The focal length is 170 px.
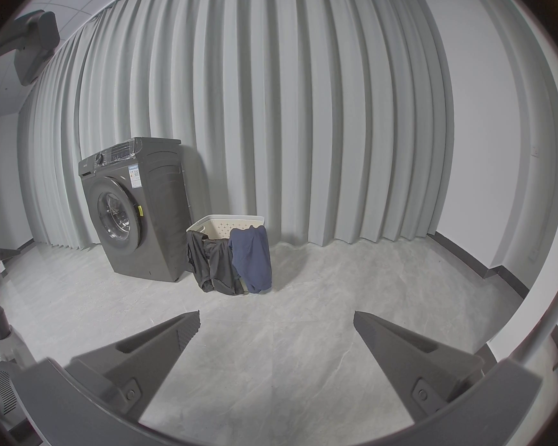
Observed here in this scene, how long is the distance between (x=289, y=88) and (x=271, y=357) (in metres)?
1.451

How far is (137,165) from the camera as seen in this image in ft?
1.996

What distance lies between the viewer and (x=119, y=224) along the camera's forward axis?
824 mm

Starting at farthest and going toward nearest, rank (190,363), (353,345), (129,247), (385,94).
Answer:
(385,94), (129,247), (353,345), (190,363)

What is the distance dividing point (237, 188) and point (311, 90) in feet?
2.784

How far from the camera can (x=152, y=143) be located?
2.236 feet

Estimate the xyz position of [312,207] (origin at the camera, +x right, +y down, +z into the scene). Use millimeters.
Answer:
(243, -114, 1218)

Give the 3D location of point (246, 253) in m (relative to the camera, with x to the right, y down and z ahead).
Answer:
(-0.143, 0.133, 0.718)

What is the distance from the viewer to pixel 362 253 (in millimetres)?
1189

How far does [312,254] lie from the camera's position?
3.946 ft

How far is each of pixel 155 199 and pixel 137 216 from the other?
0.418 feet

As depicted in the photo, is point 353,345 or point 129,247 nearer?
point 353,345

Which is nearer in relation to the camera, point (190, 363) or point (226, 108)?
point (190, 363)

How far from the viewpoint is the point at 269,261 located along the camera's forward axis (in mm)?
754

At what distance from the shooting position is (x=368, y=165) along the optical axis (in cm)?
107.9

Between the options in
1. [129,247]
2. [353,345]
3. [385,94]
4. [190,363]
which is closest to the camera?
[190,363]

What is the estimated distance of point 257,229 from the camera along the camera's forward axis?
29.12 inches

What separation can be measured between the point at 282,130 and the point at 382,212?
95.4cm

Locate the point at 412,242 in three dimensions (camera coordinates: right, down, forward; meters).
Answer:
(1.256, 0.169, 1.319)

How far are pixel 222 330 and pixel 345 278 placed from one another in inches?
29.00

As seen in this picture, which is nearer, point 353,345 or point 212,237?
point 353,345

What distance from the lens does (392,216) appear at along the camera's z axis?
1.248 m

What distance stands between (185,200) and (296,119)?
912 mm
